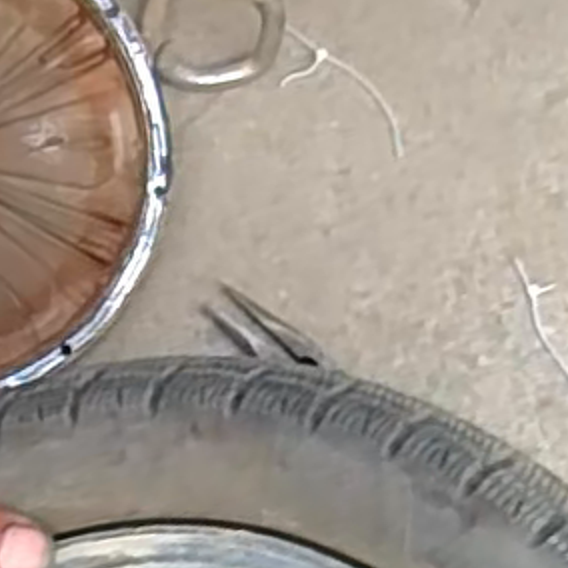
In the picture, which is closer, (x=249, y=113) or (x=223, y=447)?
(x=223, y=447)

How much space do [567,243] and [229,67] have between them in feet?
0.59

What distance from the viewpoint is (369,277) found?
518 mm

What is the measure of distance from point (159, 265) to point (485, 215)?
5.97 inches

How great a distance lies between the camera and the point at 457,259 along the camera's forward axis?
520 mm

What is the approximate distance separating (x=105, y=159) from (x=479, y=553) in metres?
0.27

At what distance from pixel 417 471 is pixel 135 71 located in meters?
0.25

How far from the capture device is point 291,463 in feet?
1.08

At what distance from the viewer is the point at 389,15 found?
557mm

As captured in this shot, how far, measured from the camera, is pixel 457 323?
513 millimetres

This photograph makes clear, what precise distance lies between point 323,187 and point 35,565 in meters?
0.25

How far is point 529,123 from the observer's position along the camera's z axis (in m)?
0.54

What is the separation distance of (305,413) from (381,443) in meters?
0.02

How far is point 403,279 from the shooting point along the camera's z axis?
20.39 inches

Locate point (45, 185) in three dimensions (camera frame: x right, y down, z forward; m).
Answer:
(-0.106, -0.044, 0.511)

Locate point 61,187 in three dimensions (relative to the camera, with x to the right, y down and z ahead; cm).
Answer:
(-9.9, -4.3, 51.4)

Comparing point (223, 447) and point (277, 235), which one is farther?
point (277, 235)

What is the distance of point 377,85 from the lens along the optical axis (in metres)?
0.55

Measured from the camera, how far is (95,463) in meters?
0.34

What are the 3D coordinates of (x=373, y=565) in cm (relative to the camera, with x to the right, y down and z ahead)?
(2.6, 8.0, 32.6)
